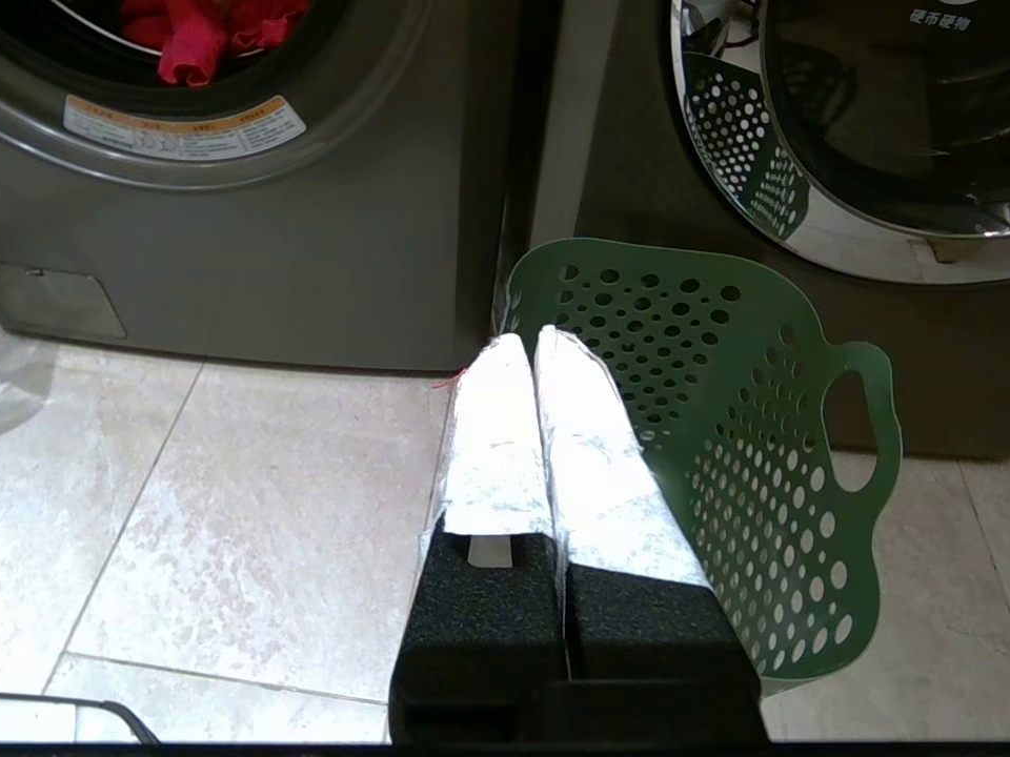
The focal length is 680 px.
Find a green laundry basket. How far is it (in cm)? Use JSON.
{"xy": [704, 332], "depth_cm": 70.2}
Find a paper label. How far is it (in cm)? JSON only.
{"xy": [226, 138], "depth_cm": 64.5}
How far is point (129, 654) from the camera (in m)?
0.70
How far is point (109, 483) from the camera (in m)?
0.82
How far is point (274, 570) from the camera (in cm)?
76.3
